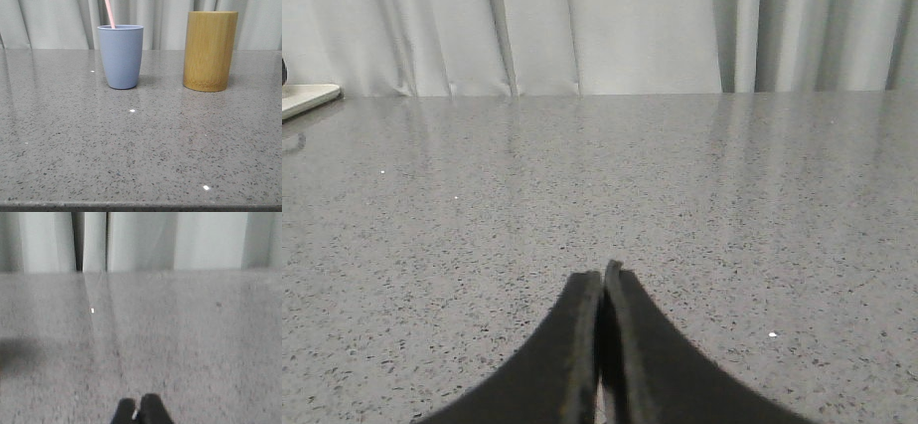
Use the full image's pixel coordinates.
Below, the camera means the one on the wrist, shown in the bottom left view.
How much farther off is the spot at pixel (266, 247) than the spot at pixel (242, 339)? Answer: approx. 30.8 cm
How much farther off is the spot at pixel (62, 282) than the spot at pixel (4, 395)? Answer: approx. 30.2 cm
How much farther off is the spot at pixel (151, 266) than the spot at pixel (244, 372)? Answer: approx. 36.4 cm
